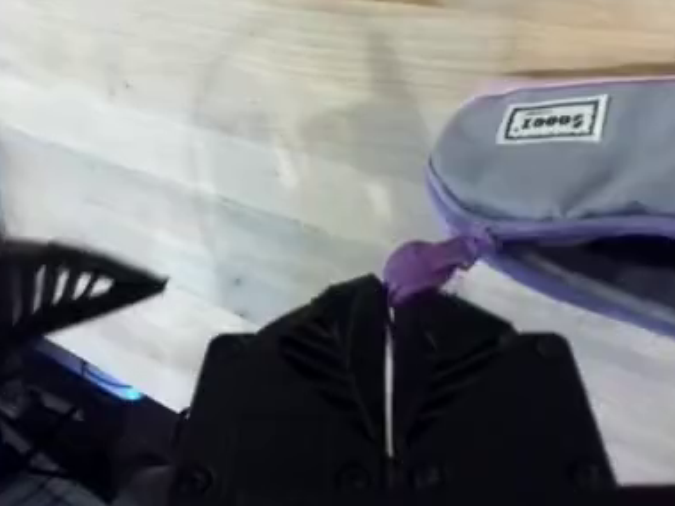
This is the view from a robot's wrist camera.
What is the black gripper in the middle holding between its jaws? The purple pull tab attached to the pouch's zipper is between the gripper's jaws.
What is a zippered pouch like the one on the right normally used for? Holding pens and other small items
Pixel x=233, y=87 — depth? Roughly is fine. 41 centimetres.
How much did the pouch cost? The photo doesn't show what the pouch cost, so I can't tell.
